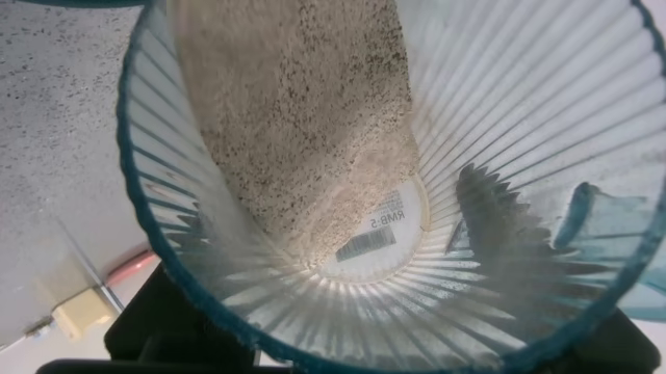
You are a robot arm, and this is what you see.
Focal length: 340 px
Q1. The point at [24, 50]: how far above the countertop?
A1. It's 0.0 cm up.

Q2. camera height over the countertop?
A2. The camera is at 15.5 cm.

